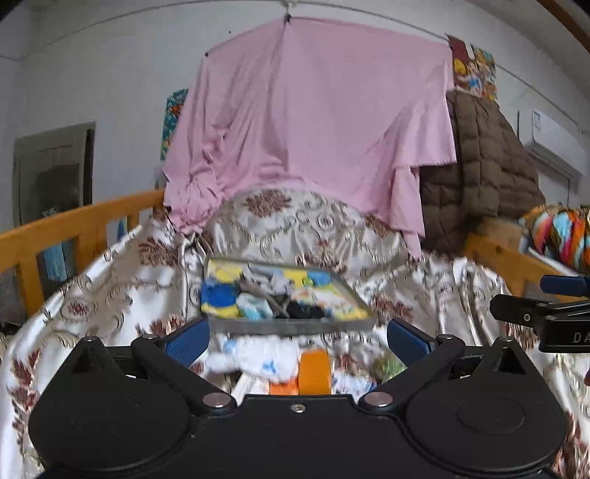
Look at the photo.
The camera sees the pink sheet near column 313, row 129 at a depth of 110 cm.
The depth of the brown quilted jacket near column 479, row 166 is 71 cm.
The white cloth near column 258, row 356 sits 33 cm from the camera.
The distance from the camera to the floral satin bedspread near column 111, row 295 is 36 cm.
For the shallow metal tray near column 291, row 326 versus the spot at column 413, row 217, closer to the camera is the shallow metal tray near column 291, row 326.
